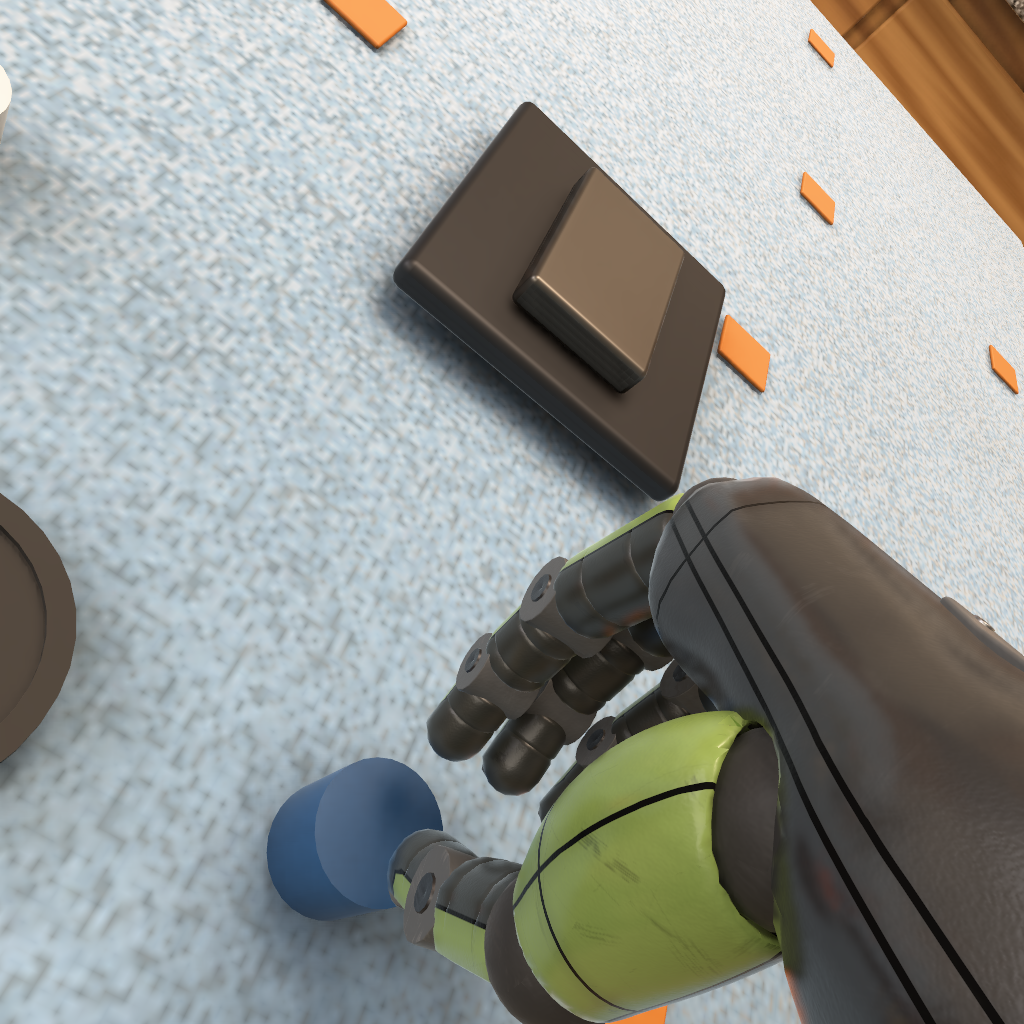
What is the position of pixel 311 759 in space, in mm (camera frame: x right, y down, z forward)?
(-54, 66, 230)

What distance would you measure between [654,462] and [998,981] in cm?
28.3

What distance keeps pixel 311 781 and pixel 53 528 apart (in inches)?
3.63

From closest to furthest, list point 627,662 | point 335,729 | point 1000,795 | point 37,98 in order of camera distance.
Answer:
point 1000,795 → point 627,662 → point 335,729 → point 37,98

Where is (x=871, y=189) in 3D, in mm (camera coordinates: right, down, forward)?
(315, -282, 754)

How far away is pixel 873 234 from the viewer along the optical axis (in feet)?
2.309

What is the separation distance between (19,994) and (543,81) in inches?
18.37

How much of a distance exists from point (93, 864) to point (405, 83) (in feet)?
1.132

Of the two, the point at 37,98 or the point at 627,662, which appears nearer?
the point at 627,662

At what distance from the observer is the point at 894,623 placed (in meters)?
0.097

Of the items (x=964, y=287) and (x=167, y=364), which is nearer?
(x=167, y=364)

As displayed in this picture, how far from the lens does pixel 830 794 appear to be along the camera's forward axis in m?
0.081

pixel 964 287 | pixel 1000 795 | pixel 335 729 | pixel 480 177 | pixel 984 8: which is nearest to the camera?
pixel 1000 795

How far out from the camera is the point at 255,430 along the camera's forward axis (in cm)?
26.5

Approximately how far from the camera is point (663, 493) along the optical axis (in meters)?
0.344

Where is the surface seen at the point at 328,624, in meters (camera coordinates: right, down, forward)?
(-0.053, 0.033, 0.251)

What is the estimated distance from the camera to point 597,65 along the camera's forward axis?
52.7cm

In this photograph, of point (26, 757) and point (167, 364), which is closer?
point (26, 757)

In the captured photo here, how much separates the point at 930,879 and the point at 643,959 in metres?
0.041

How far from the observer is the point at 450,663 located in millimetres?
270

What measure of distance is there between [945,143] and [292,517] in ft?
5.356

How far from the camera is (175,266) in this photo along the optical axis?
0.897ft

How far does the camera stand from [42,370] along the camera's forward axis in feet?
0.763
